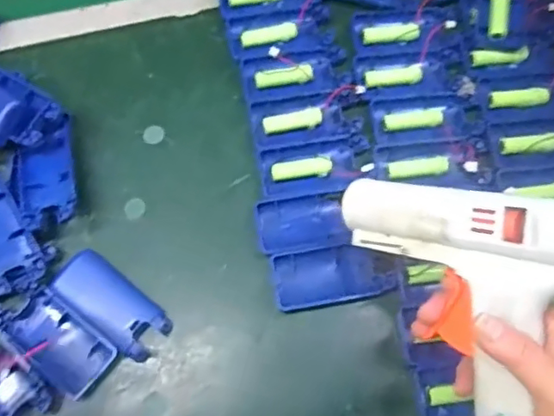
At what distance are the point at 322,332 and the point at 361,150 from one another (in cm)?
15.6

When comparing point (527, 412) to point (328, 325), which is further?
point (328, 325)

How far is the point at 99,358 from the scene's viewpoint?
432 millimetres

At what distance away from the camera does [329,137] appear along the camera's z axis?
490 millimetres

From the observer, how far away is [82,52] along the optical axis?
20.75 inches

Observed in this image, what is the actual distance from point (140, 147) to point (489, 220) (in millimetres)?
297

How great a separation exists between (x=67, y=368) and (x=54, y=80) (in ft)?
0.830

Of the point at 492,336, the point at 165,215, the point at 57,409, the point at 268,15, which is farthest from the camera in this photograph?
the point at 268,15

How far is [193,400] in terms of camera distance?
16.64 inches

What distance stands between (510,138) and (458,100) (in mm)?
56

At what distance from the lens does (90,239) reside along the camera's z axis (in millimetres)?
465

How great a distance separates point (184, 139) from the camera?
50.0cm

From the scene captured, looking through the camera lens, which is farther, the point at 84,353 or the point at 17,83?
the point at 17,83

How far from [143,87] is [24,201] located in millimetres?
144

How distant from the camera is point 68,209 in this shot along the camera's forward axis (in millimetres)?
437

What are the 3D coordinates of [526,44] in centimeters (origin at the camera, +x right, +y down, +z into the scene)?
(22.8, -15.0, 52.0)

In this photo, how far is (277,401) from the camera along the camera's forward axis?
1.391ft

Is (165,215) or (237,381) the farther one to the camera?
(165,215)

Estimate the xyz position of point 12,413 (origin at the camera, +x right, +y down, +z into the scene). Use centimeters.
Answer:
(-19.2, 15.0, 41.4)

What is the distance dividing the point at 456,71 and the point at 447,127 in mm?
63

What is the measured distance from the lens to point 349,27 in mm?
530

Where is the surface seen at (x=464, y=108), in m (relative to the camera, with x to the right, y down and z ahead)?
(0.166, -0.088, 0.503)

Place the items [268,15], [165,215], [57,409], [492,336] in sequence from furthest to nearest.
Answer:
[268,15], [165,215], [57,409], [492,336]
